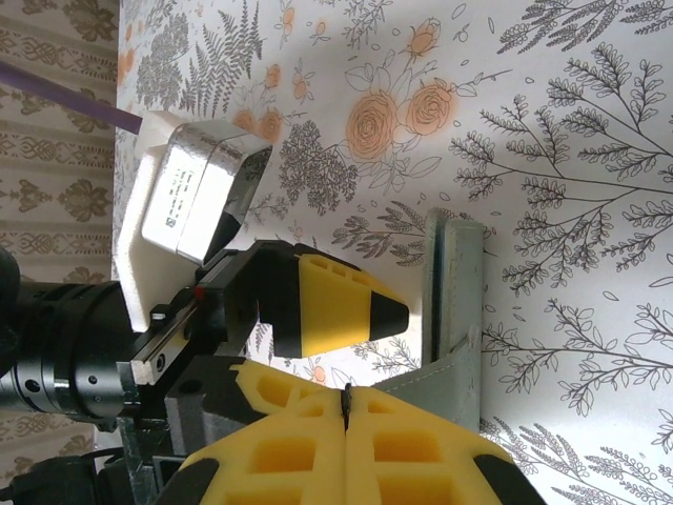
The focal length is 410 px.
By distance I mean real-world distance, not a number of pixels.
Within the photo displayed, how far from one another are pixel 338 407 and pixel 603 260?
136 mm

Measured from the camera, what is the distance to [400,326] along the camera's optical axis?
21.1cm

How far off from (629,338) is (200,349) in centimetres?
16.8

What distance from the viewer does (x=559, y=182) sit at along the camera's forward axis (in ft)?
0.567

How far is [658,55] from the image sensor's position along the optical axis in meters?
0.149

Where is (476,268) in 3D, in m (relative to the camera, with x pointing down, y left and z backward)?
(0.008, -0.064, -0.190)

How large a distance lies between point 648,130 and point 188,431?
18.6 cm

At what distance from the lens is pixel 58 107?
60.8cm

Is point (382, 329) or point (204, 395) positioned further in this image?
point (382, 329)

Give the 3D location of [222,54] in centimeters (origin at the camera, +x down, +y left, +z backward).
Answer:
(-18.2, 10.8, -37.5)

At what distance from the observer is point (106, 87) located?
649mm

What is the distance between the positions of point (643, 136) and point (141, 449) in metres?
0.209

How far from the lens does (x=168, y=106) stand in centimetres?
46.2

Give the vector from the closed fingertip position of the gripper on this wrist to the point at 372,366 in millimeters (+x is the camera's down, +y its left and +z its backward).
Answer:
(33, -19, -154)

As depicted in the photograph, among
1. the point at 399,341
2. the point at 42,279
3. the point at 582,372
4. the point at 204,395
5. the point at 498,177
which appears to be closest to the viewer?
the point at 204,395

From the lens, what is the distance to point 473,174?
201 millimetres

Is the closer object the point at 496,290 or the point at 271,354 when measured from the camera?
the point at 496,290

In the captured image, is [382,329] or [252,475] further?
[382,329]

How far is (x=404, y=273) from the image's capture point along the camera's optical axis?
0.231 meters

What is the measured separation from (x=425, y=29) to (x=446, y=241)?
12.5 cm

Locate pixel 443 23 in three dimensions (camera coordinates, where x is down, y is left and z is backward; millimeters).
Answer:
(-119, -54, -212)

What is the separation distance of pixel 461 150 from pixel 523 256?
61 millimetres

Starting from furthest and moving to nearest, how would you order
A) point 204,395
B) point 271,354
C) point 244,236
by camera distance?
point 244,236, point 271,354, point 204,395

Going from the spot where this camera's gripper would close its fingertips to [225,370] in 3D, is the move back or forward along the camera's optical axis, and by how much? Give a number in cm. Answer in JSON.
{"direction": "forward", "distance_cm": 2.7}

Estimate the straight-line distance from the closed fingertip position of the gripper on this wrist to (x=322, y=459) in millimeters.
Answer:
31

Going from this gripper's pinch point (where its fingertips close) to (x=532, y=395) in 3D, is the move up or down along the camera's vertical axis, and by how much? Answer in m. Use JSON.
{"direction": "down", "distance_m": 0.028}

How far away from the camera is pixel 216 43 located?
383 mm
